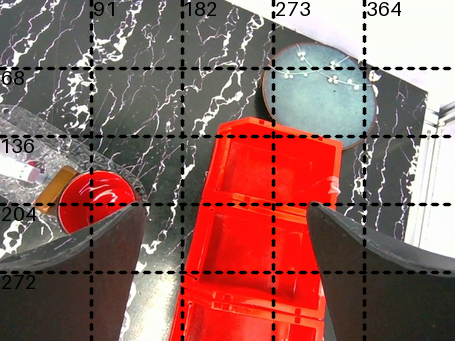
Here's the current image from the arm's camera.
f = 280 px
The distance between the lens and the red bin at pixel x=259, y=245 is 426 millimetres.
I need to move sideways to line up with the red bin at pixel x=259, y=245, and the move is 46 millimetres right.
